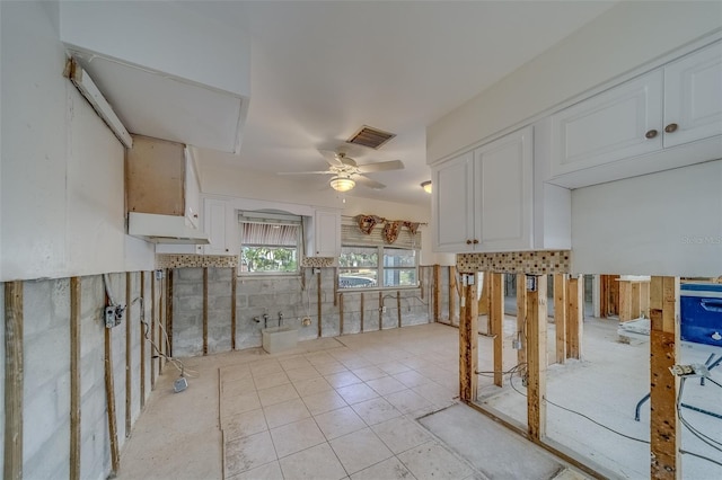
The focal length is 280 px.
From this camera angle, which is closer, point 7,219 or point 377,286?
point 7,219

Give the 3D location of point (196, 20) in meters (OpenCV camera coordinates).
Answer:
(-0.85, -1.14, 1.45)

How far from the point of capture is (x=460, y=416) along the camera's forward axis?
250 cm

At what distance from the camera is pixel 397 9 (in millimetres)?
1468

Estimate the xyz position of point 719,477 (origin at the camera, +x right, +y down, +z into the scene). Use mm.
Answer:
(2319, 1538, 1813)

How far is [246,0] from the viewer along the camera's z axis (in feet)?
4.65

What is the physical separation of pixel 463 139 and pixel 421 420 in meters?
2.44

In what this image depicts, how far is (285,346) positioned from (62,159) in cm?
376

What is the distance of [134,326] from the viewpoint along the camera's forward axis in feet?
7.98

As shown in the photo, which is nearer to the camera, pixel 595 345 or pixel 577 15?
pixel 577 15

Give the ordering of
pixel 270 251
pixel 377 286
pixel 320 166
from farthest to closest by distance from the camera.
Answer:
1. pixel 377 286
2. pixel 270 251
3. pixel 320 166

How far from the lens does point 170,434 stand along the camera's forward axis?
2.28 m

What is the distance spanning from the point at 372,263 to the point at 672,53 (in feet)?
16.6

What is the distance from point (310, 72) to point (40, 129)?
4.80ft

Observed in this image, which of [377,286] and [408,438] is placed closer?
[408,438]

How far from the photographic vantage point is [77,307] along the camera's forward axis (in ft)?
4.71

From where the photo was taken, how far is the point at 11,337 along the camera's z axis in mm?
1013

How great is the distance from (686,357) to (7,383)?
632cm

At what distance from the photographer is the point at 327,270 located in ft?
17.3

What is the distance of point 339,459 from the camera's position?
1995 millimetres

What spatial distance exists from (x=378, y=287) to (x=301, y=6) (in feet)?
16.5

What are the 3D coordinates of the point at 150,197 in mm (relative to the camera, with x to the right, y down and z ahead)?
(-1574, -317, 2096)

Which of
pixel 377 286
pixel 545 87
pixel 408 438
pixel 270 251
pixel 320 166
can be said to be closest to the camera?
pixel 545 87
